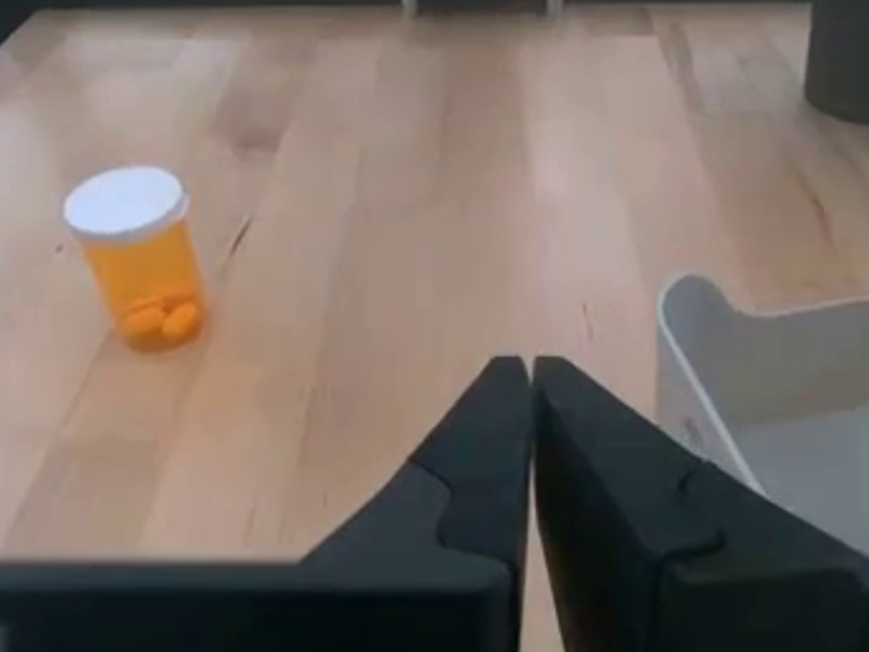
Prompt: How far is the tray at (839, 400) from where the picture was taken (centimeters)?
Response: It's about 30.7 centimeters away.

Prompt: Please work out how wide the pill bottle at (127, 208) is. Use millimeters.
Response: Maybe 39 millimeters.

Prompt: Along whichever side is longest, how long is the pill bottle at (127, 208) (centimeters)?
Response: That's around 7.6 centimeters.

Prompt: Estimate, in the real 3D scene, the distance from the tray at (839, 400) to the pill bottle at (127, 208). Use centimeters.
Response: It comes to 28.2 centimeters.

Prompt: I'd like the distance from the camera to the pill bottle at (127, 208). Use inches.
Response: The camera is 12.4 inches from the pill bottle at (127, 208).

